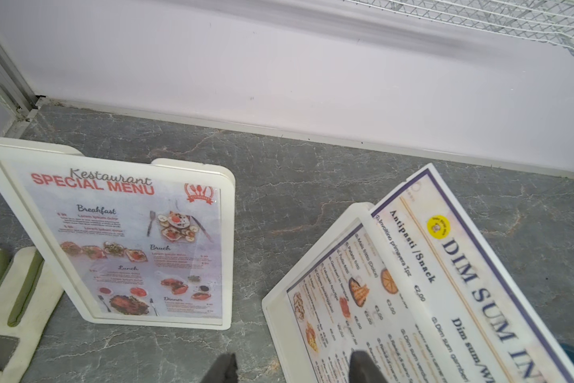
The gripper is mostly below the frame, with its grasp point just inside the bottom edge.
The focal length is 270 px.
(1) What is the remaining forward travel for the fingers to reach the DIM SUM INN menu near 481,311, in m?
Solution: 0.043 metres in the pointing direction.
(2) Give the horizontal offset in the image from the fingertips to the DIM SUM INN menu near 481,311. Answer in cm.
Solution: Should be 10.3 centimetres right.
